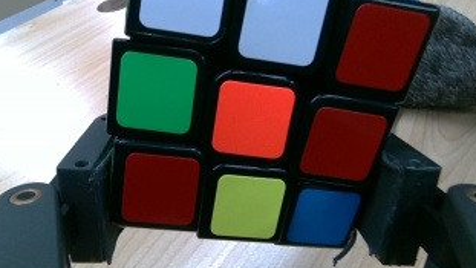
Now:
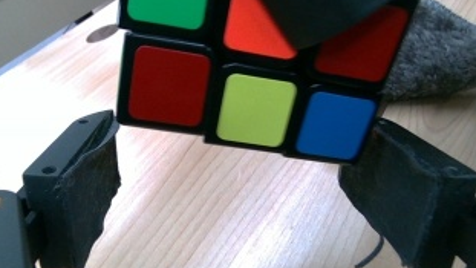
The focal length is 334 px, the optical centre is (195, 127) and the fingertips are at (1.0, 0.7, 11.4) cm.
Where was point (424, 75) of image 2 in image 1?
[447, 86]
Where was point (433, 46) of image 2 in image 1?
[459, 60]
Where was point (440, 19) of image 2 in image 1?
[467, 35]
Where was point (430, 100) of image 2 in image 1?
[447, 111]
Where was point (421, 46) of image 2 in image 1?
[447, 58]
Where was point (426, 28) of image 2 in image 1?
[453, 42]
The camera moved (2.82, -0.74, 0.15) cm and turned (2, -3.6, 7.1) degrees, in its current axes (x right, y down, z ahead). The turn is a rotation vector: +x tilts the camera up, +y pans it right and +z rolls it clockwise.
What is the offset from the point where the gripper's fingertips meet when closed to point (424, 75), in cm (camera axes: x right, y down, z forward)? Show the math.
In image 1: (447, 86)
Lens distortion: small
Without the rotation = (447, 86) rotated by (-2, 3.6, -7.1) degrees = (473, 62)
Shift in x = 473 - 424 = 49 px
Pixels from centre = 473 - 195 = 278 px
Depth = (focal length · move right - pixels from centre · move ahead) / shift = (334 · 2.82 - 278 · 0.15) / 49 = (941.88 - 41.7) / 49 = 900.18 / 49 = 18.4 cm
Right of the camera ≈ 12.8 cm
Down from the camera ≈ -2.9 cm
From the fingertips = (right, down, depth) - fingertips = (12.8, -2.9, 18.4) - (1.0, 0.7, 11.4) = (11.8, -3.6, 7.0) cm
If I closed now, would that point be between the fingertips? no
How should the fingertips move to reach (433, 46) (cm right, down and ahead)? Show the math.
In image 1: (459, 60)
Lens distortion: small
Without the rotation = (459, 60) rotated by (-2, 3.6, -7.1) degrees = (482, 34)
Shift in x = 482 - 433 = 49 px
Pixels from centre = 482 - 195 = 287 px
Depth = (focal length · move right - pixels from centre · move ahead) / shift = (334 · 2.82 - 287 · 0.15) / 49 = (941.88 - 43.05) / 49 = 898.83 / 49 = 18.3 cm
Right of the camera ≈ 13.2 cm
Down from the camera ≈ -4.5 cm
From the fingertips = (right, down, depth) - fingertips = (13.2, -4.5, 18.3) - (1.0, 0.7, 11.4) = (12.2, -5.2, 6.9) cm
If I closed now, would that point be between the fingertips? no
